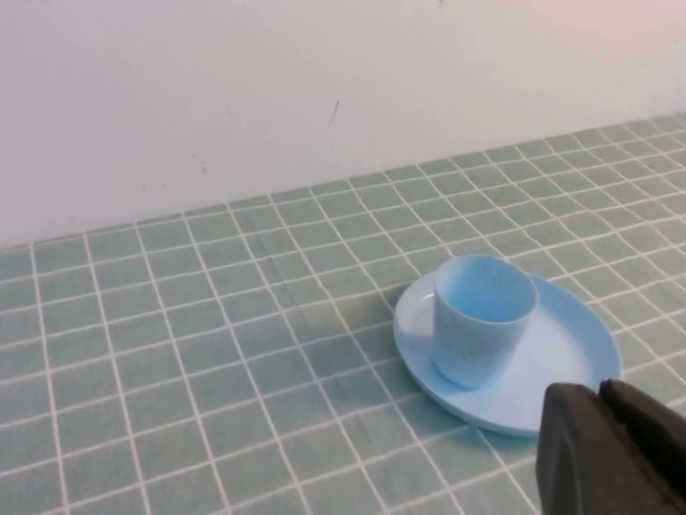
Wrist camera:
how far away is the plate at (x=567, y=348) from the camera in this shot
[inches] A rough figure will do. approx. 21 inches
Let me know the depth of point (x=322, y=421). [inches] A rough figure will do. approx. 19 inches
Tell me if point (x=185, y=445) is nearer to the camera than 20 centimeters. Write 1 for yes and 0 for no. 0
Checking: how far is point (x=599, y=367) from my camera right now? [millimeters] approx. 521 millimeters
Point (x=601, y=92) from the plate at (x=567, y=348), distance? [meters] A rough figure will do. approx. 0.41 meters
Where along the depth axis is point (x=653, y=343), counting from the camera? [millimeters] approx. 558 millimeters
